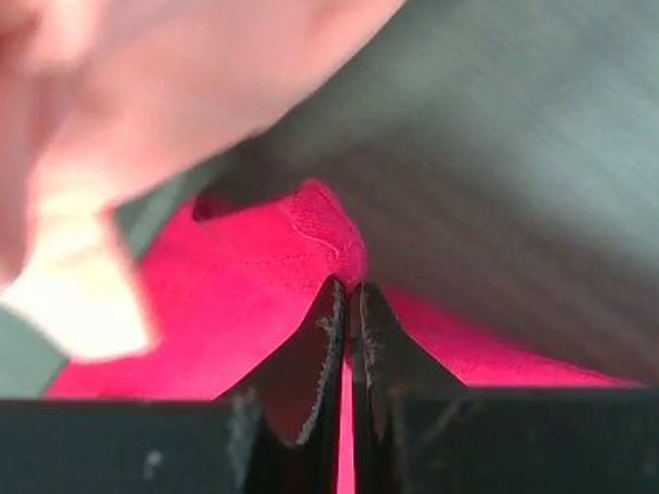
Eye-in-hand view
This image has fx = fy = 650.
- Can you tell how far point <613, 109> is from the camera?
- approximately 20.1 cm
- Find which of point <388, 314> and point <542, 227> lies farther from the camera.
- point <542, 227>
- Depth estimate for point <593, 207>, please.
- approximately 21.4 cm
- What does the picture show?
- A dark gripper is at the edge of a bright pink cloth on a dark grey-green surface, with a blurry hand close by.
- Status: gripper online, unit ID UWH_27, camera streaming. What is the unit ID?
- The unit ID is UWH_27.
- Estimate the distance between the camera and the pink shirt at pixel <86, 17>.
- approximately 7.8 cm
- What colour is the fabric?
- Bright pinkish red
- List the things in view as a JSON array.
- ["cloth", "hand", "gripper", "dark surface"]
